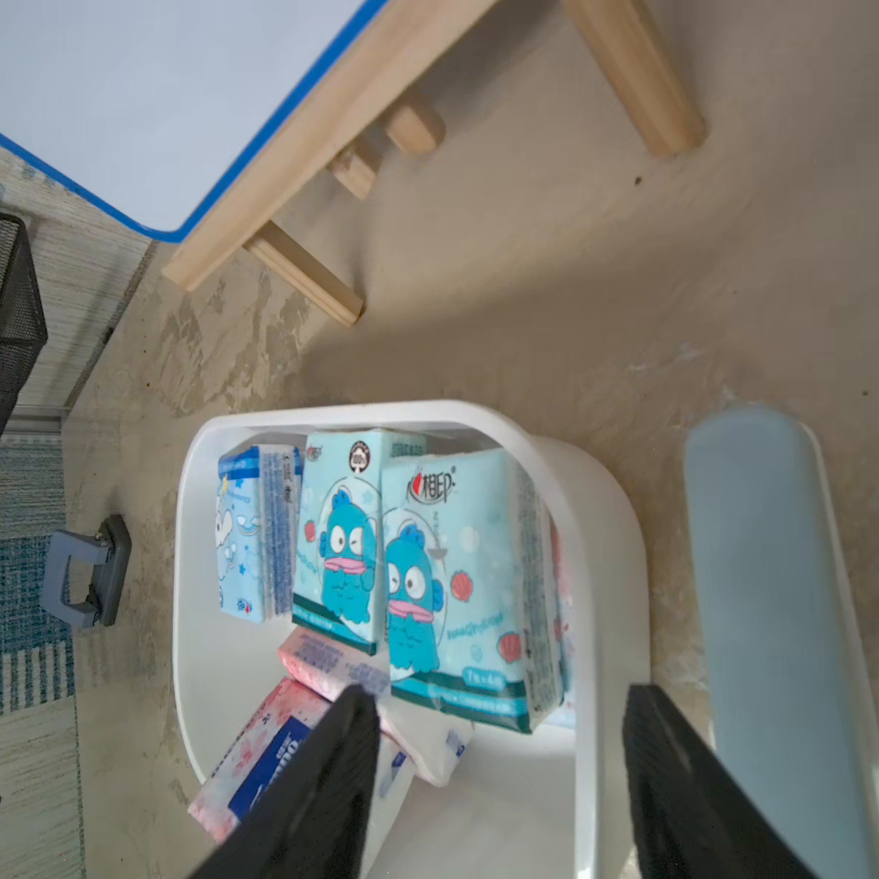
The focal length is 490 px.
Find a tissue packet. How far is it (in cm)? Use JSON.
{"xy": [471, 590], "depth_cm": 14.3}
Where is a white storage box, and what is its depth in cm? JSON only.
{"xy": [529, 813], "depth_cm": 19.8}
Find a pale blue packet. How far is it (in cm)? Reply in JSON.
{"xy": [236, 505], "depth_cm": 22.7}
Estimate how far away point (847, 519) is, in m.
0.136
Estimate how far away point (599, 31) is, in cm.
13.5
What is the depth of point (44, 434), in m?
0.748
